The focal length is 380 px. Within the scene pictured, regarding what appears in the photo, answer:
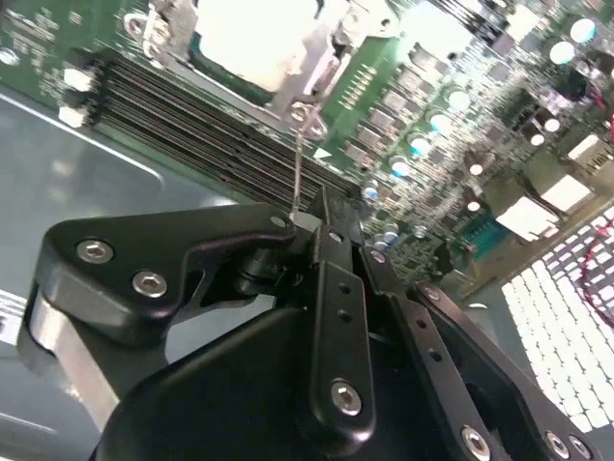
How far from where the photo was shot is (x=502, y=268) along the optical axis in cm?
20.0

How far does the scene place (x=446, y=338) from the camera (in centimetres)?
10.8

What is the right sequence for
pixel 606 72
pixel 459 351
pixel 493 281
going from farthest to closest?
1. pixel 493 281
2. pixel 606 72
3. pixel 459 351

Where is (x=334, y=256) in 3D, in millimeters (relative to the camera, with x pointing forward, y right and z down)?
(112, 8, 8)

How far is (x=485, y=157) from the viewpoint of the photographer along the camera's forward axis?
0.629 ft

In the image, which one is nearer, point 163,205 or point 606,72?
point 606,72

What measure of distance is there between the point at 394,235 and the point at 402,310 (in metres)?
0.126

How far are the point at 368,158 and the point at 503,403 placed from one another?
0.133 meters

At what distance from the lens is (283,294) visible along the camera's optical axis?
114mm

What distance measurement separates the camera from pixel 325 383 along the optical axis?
0.214 feet

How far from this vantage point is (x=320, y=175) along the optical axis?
0.206m

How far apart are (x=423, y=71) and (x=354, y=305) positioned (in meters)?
0.124

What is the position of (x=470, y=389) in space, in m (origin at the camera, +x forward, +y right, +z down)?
(0.102, 0.044, 0.043)

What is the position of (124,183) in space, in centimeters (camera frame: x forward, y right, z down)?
(20.4, -9.8, -2.5)

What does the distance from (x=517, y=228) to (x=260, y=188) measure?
0.134 m

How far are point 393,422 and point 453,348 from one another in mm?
42

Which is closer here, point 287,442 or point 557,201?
point 287,442

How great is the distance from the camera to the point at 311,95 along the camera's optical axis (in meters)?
0.177

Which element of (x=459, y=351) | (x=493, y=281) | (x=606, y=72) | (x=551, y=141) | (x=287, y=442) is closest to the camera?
(x=287, y=442)

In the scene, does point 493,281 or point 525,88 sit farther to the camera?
point 493,281

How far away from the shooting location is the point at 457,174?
7.84 inches

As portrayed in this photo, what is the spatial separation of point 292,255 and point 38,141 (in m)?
0.165

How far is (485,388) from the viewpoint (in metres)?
0.099
